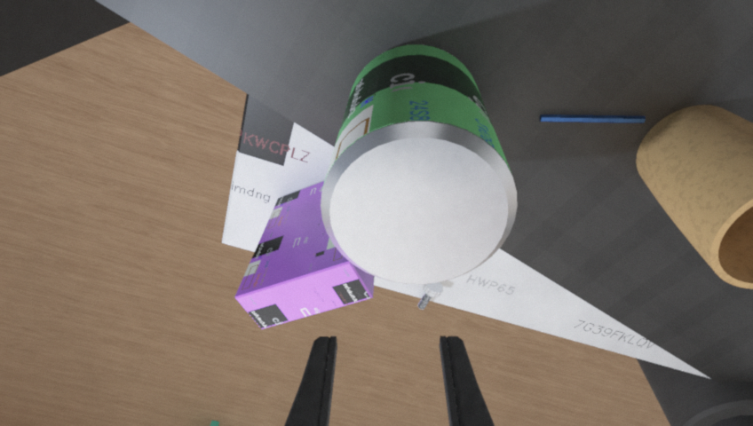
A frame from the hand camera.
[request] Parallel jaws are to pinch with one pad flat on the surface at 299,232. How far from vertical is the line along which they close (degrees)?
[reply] 90
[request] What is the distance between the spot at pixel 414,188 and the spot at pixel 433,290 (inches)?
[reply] 7
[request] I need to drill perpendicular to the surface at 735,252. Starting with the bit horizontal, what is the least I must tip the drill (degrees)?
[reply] 1
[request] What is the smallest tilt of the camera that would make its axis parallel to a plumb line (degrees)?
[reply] 34
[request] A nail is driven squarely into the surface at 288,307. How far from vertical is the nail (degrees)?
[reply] 0
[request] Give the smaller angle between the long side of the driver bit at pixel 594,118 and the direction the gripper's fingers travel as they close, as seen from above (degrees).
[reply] 1
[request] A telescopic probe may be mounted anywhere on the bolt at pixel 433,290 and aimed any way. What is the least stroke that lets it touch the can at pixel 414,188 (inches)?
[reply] 4
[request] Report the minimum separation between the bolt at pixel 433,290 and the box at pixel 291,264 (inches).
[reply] 3
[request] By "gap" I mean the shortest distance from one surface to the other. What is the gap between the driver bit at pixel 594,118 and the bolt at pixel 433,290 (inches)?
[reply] 5
